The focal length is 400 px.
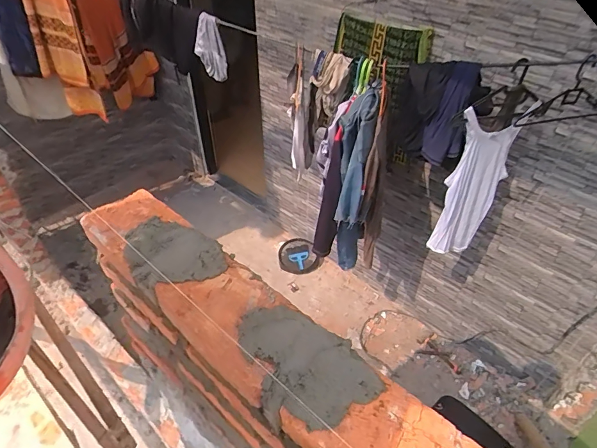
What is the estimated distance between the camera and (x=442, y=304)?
221.8 centimetres

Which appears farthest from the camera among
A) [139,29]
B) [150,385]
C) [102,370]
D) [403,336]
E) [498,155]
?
[403,336]

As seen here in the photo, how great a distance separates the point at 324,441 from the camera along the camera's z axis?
368 millimetres

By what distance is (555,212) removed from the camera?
5.090 feet

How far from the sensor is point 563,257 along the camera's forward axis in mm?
1619

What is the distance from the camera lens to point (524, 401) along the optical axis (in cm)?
201.0

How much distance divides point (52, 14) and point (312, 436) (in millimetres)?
2203

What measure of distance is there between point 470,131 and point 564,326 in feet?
3.489

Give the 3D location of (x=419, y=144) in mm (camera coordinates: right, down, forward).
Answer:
(431, -285, 1445)

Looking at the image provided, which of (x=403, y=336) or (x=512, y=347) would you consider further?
(x=403, y=336)

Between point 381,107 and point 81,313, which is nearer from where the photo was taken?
point 381,107

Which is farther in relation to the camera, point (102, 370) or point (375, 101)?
point (102, 370)

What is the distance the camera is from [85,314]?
7.077 ft

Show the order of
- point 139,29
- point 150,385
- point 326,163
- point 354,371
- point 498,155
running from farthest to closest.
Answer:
point 150,385
point 139,29
point 326,163
point 498,155
point 354,371

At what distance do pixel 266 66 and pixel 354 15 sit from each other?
28.15 inches

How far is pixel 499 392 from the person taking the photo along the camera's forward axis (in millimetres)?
2089

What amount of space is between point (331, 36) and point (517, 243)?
123.6 centimetres

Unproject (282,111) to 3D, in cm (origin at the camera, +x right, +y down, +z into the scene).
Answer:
(-9.1, -65.5, 235.8)

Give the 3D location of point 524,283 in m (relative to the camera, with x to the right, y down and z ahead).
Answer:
(1.000, 0.262, 1.792)

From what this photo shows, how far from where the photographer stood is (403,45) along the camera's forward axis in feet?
5.119

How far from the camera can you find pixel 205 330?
456 mm

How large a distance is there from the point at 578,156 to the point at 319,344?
1398 mm

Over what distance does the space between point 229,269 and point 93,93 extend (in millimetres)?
2076
